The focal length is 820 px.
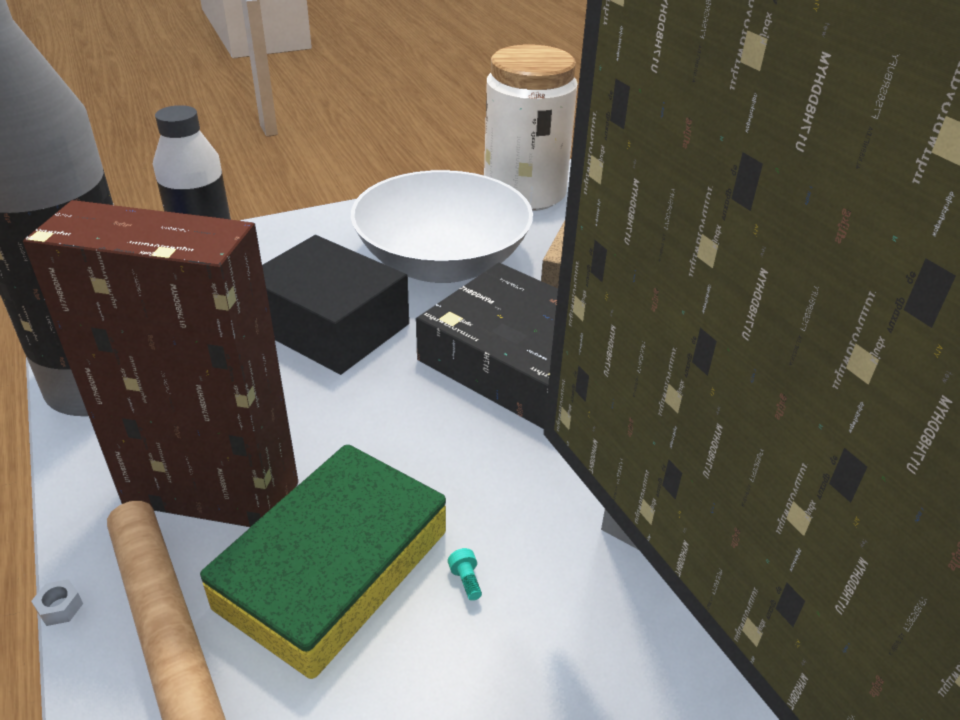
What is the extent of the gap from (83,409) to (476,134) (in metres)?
1.97

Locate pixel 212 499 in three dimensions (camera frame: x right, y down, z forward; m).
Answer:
(-0.150, 0.078, 0.461)

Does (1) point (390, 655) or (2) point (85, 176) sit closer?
(1) point (390, 655)

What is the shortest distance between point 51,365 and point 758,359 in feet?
1.45

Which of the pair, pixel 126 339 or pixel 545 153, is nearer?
pixel 126 339

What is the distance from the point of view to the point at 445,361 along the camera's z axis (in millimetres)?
571

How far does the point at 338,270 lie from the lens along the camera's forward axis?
0.60 m

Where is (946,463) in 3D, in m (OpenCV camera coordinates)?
(0.111, 0.025, 0.196)

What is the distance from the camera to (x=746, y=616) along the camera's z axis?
0.29 meters

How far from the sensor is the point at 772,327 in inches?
9.24

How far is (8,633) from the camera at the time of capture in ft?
3.61

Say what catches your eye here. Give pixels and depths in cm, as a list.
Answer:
- sponge (325, 558): 41.9 cm
- bottle (188, 166): 62.2 cm

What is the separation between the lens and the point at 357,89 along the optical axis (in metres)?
2.61

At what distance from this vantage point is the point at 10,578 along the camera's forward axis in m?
1.17

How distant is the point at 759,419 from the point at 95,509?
390 millimetres

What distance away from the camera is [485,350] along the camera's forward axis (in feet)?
1.77

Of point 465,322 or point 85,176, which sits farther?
point 465,322

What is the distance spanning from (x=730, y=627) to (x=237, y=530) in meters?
0.29
